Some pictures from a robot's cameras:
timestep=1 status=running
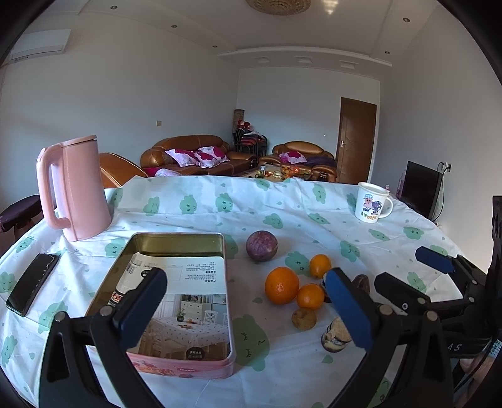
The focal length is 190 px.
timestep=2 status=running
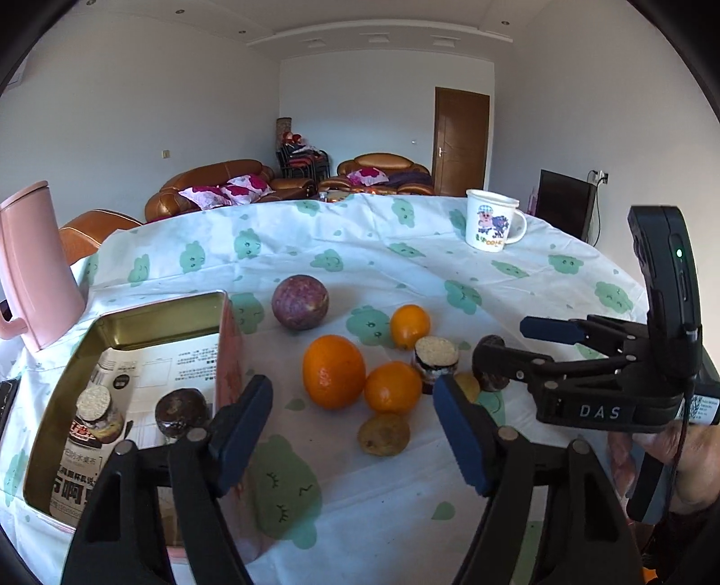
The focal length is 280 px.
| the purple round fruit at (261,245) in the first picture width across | 0.051 m |
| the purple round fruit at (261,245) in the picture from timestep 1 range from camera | 0.287 m |
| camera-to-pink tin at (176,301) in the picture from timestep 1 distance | 0.215 m |
